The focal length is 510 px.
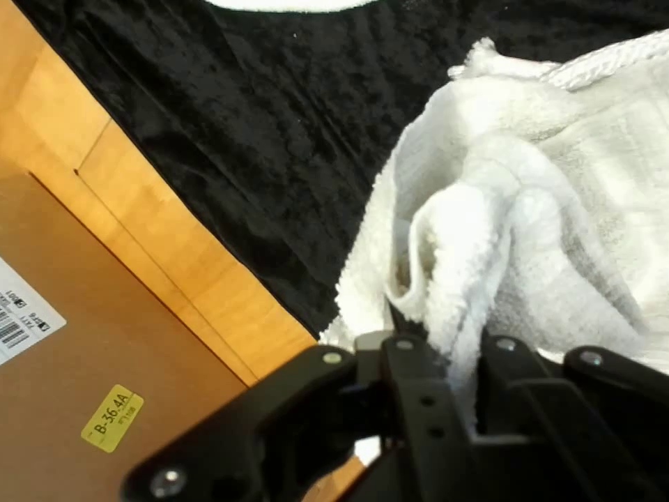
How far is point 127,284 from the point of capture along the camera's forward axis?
0.45m

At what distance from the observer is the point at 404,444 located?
8.6 cm

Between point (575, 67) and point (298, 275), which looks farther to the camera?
point (298, 275)

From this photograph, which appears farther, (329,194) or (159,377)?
(159,377)

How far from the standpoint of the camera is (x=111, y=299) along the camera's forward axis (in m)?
0.42

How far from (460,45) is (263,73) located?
0.12 metres

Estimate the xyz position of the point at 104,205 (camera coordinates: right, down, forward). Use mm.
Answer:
(-198, -39, 440)

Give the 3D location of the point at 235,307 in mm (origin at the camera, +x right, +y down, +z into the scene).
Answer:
(-82, 47, 422)

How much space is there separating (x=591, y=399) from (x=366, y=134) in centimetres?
23.1

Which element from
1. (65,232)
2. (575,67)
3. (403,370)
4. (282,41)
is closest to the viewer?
(403,370)

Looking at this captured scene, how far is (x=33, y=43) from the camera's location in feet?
1.31

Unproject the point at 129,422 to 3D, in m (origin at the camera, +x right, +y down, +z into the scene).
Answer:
(-0.148, 0.124, 0.367)

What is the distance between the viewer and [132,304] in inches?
17.01

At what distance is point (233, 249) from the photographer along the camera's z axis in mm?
390

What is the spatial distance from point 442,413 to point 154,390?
349 mm

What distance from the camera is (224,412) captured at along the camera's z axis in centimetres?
10.1

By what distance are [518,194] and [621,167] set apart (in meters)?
0.08

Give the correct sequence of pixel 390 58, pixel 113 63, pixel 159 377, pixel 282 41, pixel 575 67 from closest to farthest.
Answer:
pixel 575 67
pixel 390 58
pixel 282 41
pixel 113 63
pixel 159 377

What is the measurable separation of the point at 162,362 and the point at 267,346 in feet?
0.28

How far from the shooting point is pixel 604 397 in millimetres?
113

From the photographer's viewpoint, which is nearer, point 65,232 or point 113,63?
point 113,63

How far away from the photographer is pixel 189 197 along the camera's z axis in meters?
0.39

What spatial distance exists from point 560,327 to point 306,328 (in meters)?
0.26
